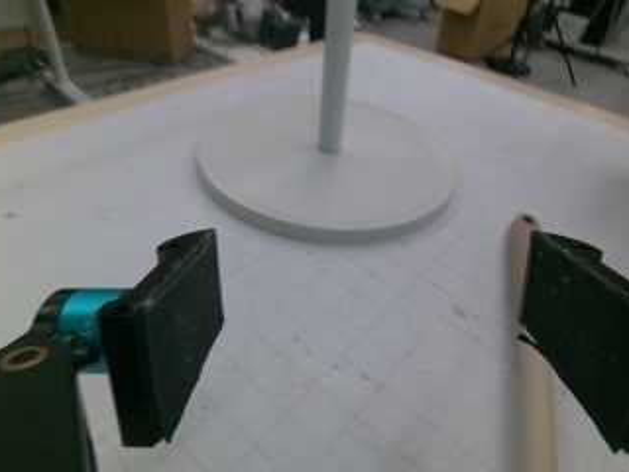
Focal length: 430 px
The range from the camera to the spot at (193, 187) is 31.6 centimeters.
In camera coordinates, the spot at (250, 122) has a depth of 37.4 centimeters.
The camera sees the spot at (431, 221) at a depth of 30.3 centimeters.
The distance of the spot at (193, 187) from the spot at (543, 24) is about 342.7 centimeters.
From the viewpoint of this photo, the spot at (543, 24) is 291.6 centimeters away.
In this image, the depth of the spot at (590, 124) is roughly 46.5 centimeters.
